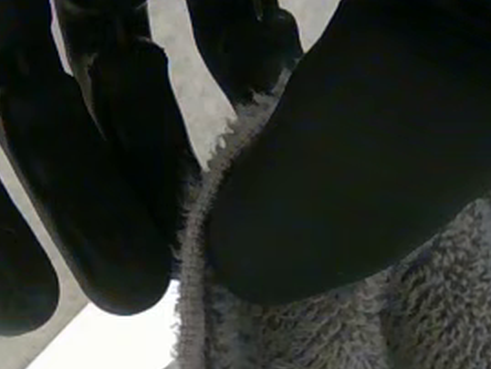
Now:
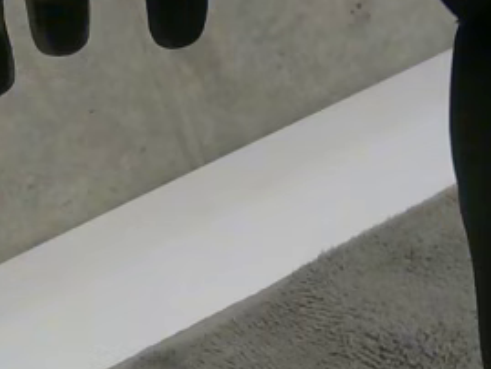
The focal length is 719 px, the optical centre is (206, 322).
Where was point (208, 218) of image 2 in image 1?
[153, 307]
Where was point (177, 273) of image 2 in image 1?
out of view
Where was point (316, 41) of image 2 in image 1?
[203, 102]
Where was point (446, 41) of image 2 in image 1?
hidden
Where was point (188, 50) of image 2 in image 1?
hidden
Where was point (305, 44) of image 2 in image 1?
[194, 109]
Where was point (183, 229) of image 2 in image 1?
[135, 325]
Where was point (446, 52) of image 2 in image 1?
hidden
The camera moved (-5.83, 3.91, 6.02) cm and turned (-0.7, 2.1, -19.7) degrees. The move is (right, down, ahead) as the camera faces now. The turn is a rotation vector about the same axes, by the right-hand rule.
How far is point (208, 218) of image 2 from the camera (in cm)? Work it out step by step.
Same point in image 1: (153, 307)
Lens distortion: small
Corrected for the turn = (153, 307) rotated by (0.7, -2.1, 19.7) degrees = (137, 277)
Shift in x = 137 - 208 = -71 px
Pixels from centre = 137 - 206 = -69 px
Depth = (focal length * move right - pixels from centre * move ahead) / shift = (719 * (-5.83) - (-69) * 6.02) / (-71) = (-4191.77 - (-415.38)) / (-71) = -3776.39 / (-71) = 53.2 cm
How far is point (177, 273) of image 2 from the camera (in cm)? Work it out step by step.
Same point in image 1: out of view, so can't triangulate
Depth ≈ 44.6 cm
